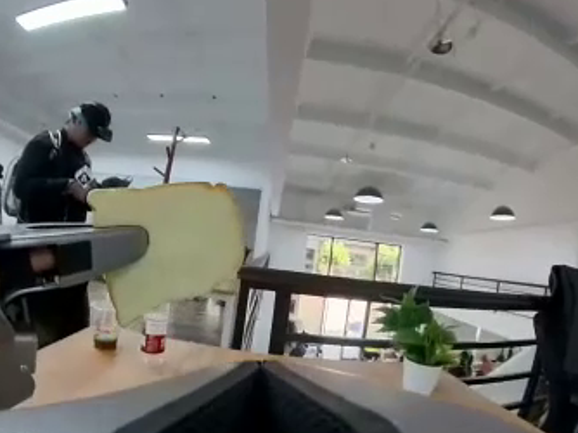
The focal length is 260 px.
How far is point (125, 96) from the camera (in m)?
4.54
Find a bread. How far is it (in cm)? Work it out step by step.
Location: (163, 243)
Opposite edges: (162, 185), (181, 299)
Apparent size = √((181 − 162)² + (299 − 185)²) = 116 px
Actual size ≈ 9.5 cm
Depth = focal length × actual size ÷ apparent size = 260 × 9.5 ÷ 116 = 21.3 cm
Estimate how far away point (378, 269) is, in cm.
719.5
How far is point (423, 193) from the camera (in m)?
6.39
